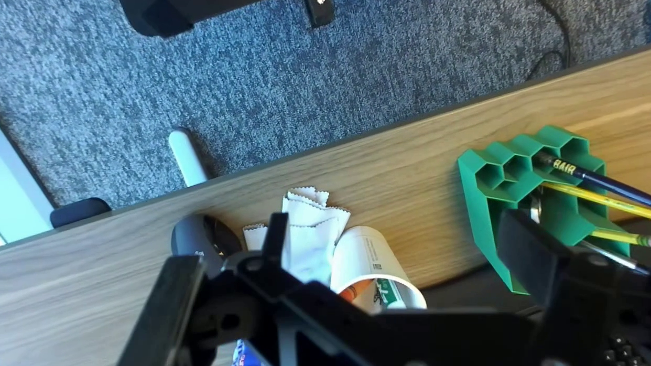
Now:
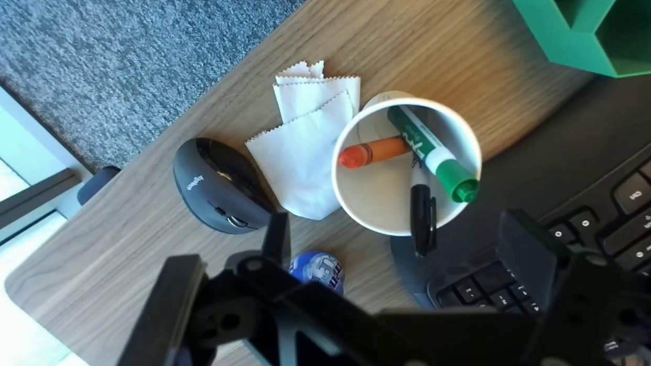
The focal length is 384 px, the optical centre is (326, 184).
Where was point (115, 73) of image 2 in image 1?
[65, 34]
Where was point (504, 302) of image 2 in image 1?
out of view
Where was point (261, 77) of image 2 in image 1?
[275, 186]
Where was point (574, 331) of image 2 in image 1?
on the gripper
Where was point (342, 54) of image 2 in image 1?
[343, 192]
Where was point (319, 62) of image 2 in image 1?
[325, 192]
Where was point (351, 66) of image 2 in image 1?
[346, 201]
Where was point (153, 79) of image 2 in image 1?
[107, 56]
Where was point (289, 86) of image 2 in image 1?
[296, 202]
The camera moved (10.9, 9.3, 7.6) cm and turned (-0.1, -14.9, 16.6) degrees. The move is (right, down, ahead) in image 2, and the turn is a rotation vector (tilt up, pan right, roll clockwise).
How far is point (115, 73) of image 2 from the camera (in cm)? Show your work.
Match in image 1: (65, 34)
Lens distortion: small
Corrected for the turn = (65, 34) rotated by (0.1, 14.9, -16.6) degrees = (164, 110)
Parallax in x = 164 - 115 = 49 px
Pixels from centre = 164 - 326 = -162 px
Depth = (focal length * move right - pixels from centre * move ahead) / parallax = (384 * 10.9 - (-162) * 7.6) / 49 = (4185.6 - (-1231.2)) / 49 = 5416.8 / 49 = 110.5 cm
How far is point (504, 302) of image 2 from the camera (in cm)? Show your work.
Match in image 1: out of view, so can't triangulate
Depth ~ 33.6 cm
